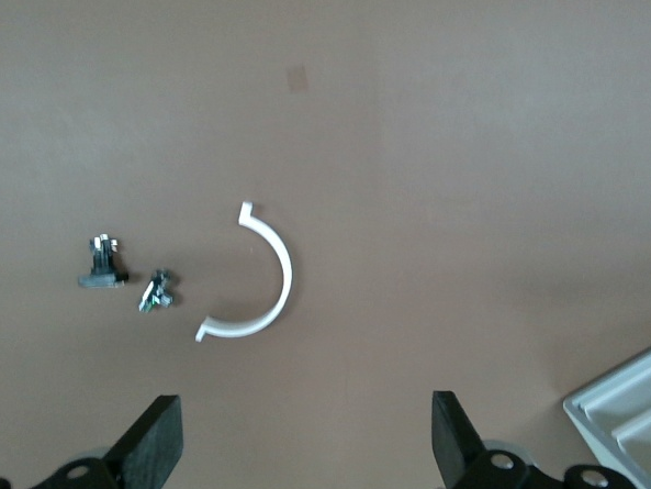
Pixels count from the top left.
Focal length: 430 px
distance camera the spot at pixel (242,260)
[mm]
570 mm or so.
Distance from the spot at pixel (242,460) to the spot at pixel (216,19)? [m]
I get 0.601 m.
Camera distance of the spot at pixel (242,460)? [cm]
About 62.4 cm from the camera.
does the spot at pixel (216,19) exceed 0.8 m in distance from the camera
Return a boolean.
False
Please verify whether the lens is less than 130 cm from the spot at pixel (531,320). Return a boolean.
True
